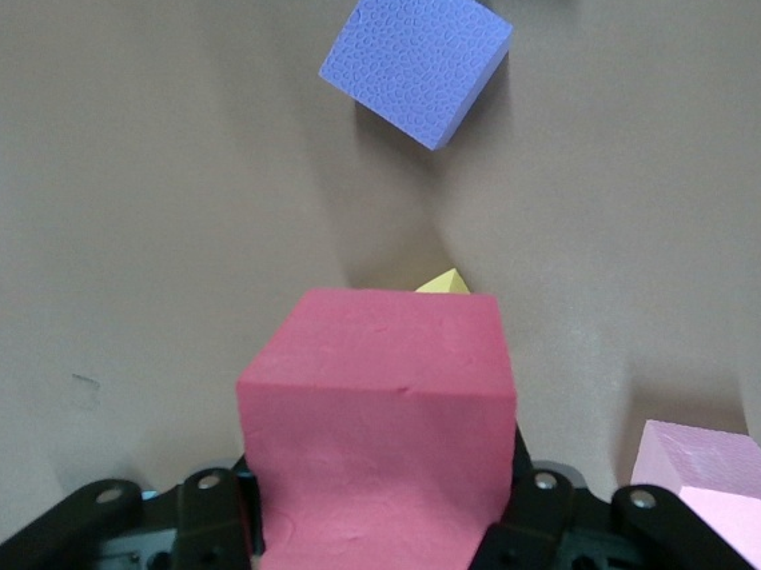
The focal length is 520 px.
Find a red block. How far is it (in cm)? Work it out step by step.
Pixel: (377, 402)
Endpoints: (243, 429), (514, 429)
Size in the image = 514 − 243 = 271 px
Actual size ≈ 5.9 cm
Distance from the camera = focal length × actual size / size in the image = 520 × 5.9 / 271 = 11.3 cm
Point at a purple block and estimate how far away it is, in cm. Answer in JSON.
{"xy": [418, 48], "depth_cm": 21.5}
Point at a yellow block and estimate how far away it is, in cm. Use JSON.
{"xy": [454, 282], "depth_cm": 28.3}
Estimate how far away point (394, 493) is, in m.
0.114
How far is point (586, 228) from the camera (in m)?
0.283
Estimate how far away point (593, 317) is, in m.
0.294
